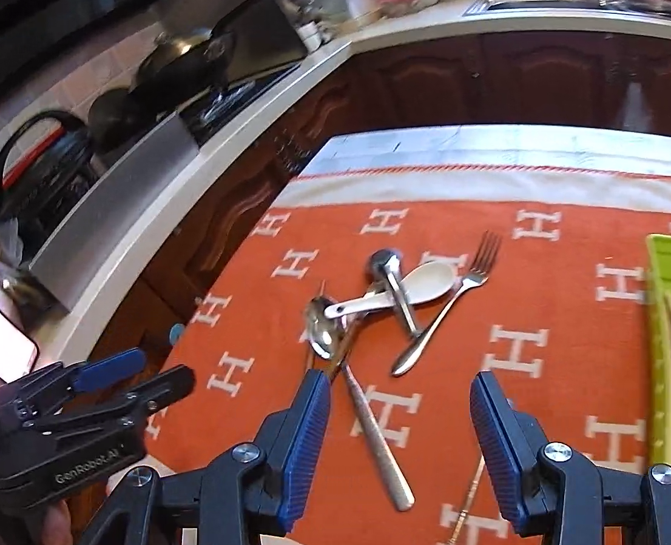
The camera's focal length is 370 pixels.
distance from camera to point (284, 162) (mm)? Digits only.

747

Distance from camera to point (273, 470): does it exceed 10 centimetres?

no

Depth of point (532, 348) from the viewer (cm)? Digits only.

25.6

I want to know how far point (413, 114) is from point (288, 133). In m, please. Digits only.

0.437

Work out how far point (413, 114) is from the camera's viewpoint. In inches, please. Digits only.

39.2

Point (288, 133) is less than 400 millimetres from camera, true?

no

